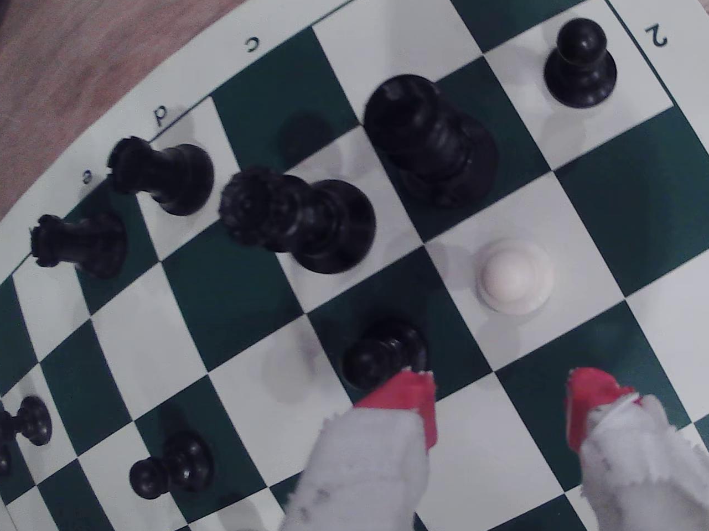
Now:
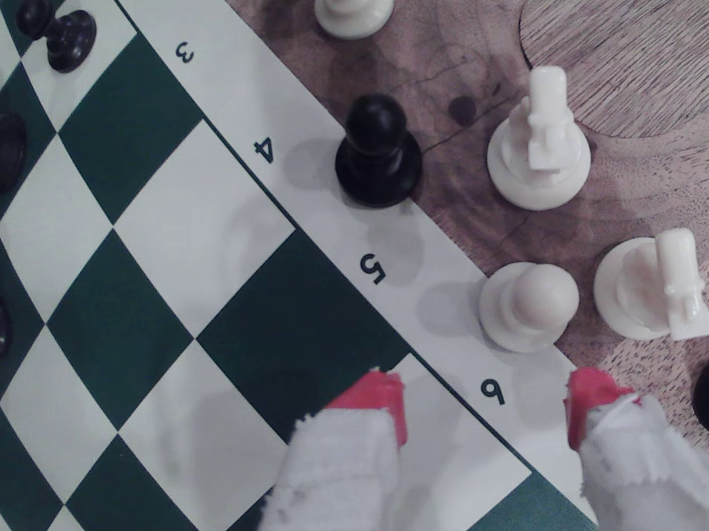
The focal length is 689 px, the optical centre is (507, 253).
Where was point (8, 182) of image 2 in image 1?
[463, 203]
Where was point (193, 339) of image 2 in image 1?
[692, 424]
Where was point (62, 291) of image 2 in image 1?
[534, 346]
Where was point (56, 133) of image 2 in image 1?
[549, 171]
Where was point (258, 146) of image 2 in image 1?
out of view
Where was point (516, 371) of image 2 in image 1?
out of view
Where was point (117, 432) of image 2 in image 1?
[563, 493]
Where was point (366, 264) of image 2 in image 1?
out of view
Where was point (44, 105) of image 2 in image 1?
[527, 129]
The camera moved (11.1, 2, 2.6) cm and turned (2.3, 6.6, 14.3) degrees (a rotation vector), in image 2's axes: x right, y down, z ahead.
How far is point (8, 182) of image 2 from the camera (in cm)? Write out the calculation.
In image 1: (463, 203)
Lens distortion: too large to triangulate
Depth by eye ~ 14.1 cm
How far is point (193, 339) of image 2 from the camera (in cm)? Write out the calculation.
In image 1: (692, 424)
Lens distortion: too large to triangulate
Depth by eye ~ 14.3 cm
